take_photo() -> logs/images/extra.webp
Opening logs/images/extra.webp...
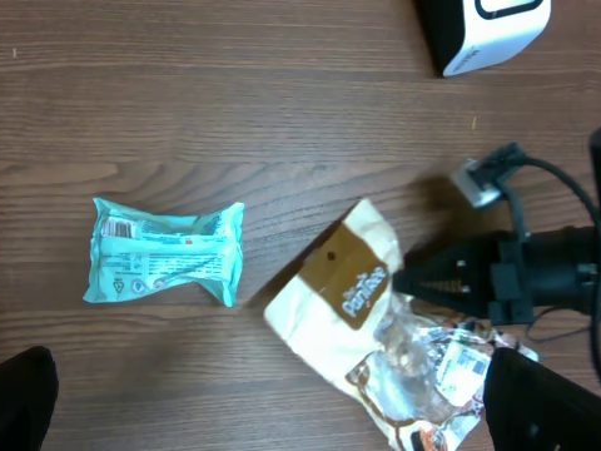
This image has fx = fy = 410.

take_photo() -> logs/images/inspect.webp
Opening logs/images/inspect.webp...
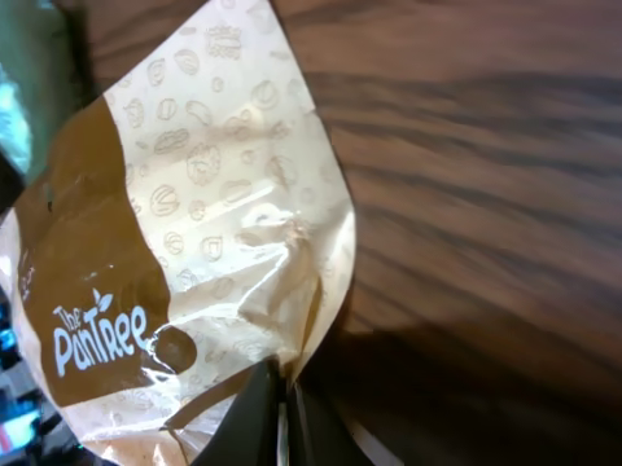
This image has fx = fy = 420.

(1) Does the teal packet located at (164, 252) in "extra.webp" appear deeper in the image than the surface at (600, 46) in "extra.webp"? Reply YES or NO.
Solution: NO
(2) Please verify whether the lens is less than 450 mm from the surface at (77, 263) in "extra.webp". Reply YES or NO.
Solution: YES
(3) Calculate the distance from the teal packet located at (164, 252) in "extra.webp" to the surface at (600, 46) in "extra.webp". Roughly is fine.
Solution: The vector from the teal packet located at (164, 252) in "extra.webp" to the surface at (600, 46) in "extra.webp" has a length of 509 mm.
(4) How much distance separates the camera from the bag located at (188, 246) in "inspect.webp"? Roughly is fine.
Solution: Measured from the camera, the bag located at (188, 246) in "inspect.webp" is 94 mm away.
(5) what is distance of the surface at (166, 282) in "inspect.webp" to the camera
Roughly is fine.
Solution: From where the picture was taken, the surface at (166, 282) in "inspect.webp" is about 97 mm away.
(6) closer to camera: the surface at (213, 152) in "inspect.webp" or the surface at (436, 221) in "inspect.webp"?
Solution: Of the surface at (213, 152) in "inspect.webp" and the surface at (436, 221) in "inspect.webp", the lower depth value goes to the surface at (436, 221) in "inspect.webp".
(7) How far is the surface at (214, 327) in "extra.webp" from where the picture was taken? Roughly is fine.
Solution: The depth of the surface at (214, 327) in "extra.webp" is 347 mm.
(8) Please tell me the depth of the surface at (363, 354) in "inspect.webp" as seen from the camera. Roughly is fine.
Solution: Seen from the camera, the surface at (363, 354) in "inspect.webp" lies at a depth of 85 mm.
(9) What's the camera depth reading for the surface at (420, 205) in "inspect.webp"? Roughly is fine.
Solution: From where the picture was taken, the surface at (420, 205) in "inspect.webp" is about 67 mm away.
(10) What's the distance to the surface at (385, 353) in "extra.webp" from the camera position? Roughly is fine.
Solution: The surface at (385, 353) in "extra.webp" appears at a camera distance of 381 mm.
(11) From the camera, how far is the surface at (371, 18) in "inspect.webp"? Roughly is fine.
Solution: Along the camera's viewing axis, the surface at (371, 18) in "inspect.webp" is 65 mm out.
